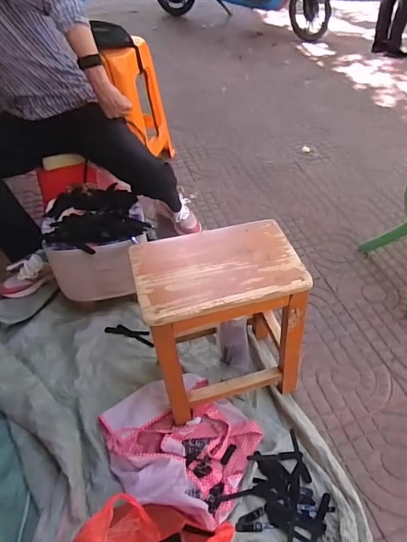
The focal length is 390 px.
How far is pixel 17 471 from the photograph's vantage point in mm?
836

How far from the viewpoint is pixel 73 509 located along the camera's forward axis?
0.75m

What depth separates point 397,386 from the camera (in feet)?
3.05

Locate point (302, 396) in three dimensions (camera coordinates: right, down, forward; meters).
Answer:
(0.248, 0.315, 0.929)

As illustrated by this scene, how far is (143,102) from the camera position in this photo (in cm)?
153.4

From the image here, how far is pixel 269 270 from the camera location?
75.1 centimetres

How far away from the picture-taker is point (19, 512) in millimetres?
777

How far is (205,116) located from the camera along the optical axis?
206.6 centimetres

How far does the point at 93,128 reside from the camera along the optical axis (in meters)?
1.25

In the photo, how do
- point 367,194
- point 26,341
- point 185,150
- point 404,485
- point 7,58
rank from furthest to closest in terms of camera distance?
point 185,150 > point 367,194 > point 7,58 > point 26,341 > point 404,485

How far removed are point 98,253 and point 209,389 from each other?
1.452ft

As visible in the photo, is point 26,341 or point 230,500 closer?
point 230,500

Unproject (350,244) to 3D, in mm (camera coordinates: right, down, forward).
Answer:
(515, -87, 1331)

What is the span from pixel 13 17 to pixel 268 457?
125.2 cm

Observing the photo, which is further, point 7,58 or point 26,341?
point 7,58

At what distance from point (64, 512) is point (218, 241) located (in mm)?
604

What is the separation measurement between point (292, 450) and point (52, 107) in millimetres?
1132

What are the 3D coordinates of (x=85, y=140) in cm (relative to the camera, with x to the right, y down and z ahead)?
(-33.7, -37.7, 127.2)

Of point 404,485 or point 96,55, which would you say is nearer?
point 404,485

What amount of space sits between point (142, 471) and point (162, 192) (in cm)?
78.8

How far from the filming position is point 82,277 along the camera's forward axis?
106.3 centimetres

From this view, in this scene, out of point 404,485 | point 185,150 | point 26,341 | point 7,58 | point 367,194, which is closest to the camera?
point 404,485

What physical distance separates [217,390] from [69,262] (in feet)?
1.60
